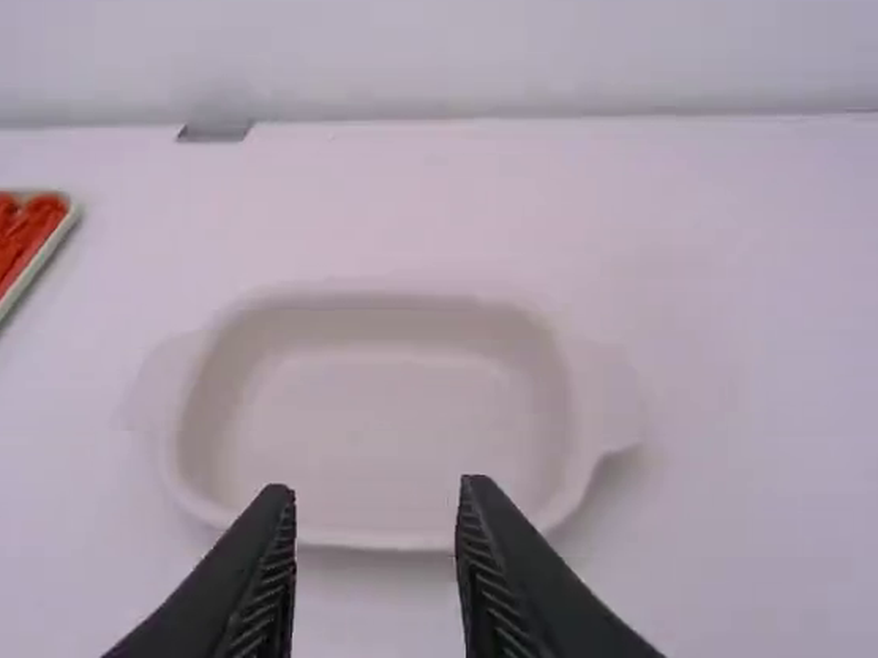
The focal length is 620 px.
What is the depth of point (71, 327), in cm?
39.4
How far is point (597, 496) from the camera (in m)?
0.28
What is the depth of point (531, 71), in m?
0.53
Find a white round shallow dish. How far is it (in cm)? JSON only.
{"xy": [360, 398], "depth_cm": 33.4}
